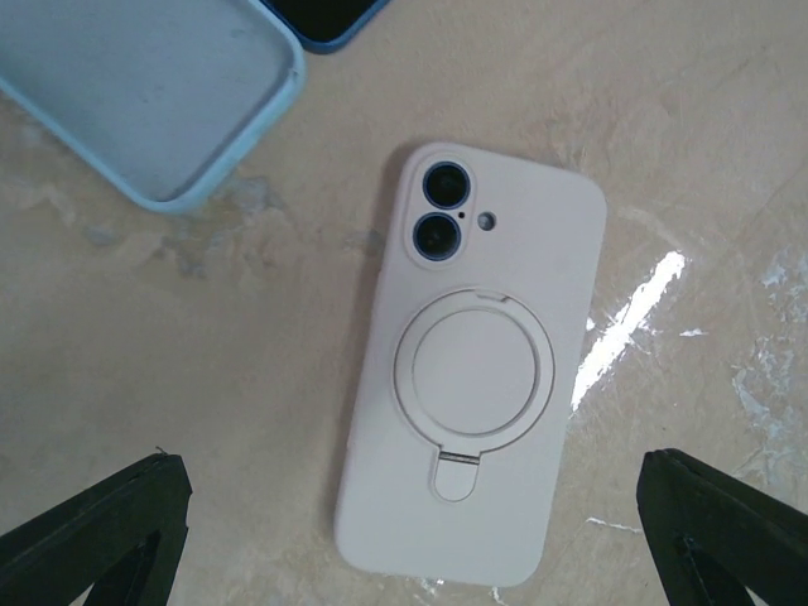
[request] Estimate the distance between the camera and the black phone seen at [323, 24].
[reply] about 16.8 cm
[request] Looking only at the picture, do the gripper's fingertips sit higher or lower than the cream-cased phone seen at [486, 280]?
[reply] lower
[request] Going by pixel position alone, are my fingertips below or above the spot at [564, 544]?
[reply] above
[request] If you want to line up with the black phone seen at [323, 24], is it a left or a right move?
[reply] left
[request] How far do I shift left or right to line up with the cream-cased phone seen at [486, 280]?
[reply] right by 2.7 cm
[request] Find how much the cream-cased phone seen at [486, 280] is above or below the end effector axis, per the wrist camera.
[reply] up by 0.2 cm
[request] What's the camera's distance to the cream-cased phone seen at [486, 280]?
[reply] about 17.9 cm
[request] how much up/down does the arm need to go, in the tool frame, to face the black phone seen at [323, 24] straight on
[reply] up by 8.6 cm
